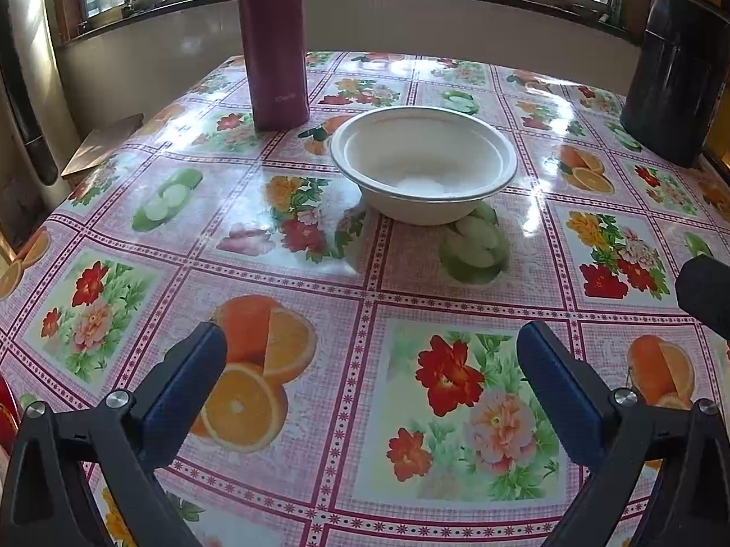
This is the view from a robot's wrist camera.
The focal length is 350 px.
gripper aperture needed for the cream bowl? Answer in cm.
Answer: 11.8 cm
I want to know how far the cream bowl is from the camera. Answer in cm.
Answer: 27.9 cm
